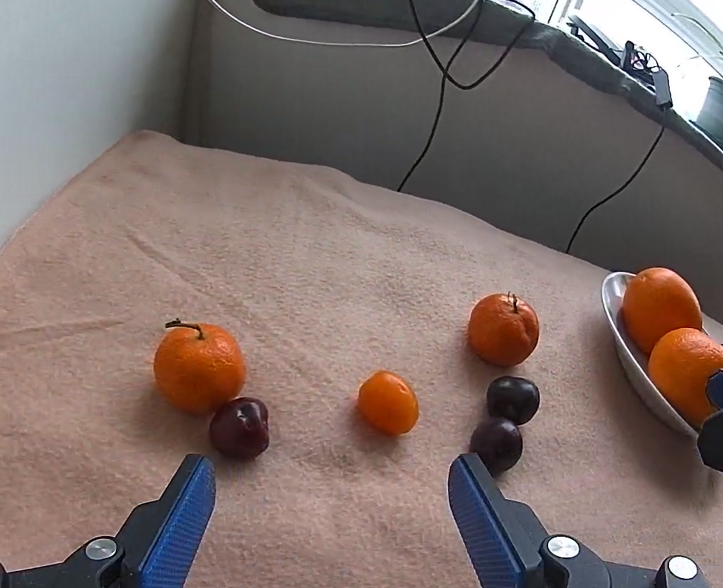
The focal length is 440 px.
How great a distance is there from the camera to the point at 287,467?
0.513ft

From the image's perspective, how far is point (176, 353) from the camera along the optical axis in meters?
0.150

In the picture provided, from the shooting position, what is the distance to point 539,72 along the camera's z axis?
1.335ft

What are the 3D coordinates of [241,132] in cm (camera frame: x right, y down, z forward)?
(-13.2, -18.5, 46.0)

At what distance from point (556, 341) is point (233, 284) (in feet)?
0.681

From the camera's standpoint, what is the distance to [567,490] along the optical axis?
18.6 cm

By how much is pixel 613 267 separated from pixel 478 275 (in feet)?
1.268

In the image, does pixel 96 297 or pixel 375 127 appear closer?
pixel 96 297

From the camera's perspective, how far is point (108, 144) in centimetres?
28.7

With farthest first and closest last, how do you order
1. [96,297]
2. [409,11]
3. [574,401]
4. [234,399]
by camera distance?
[409,11] → [574,401] → [96,297] → [234,399]

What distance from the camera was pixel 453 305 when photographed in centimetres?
26.4

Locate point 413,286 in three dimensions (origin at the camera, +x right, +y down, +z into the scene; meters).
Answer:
(0.032, -0.005, 0.267)

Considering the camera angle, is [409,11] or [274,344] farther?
[409,11]

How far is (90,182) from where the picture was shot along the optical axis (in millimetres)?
248

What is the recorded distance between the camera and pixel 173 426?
0.153 metres

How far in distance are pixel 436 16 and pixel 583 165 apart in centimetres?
24.3

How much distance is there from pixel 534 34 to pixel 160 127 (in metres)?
0.396

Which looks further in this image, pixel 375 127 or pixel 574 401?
pixel 375 127

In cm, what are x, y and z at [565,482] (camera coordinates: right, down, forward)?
(10.5, 9.1, 19.0)

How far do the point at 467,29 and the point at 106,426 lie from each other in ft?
1.489

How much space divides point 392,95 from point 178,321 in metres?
0.349

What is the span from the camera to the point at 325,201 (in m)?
0.305

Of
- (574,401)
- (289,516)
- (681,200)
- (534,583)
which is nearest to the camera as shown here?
(534,583)
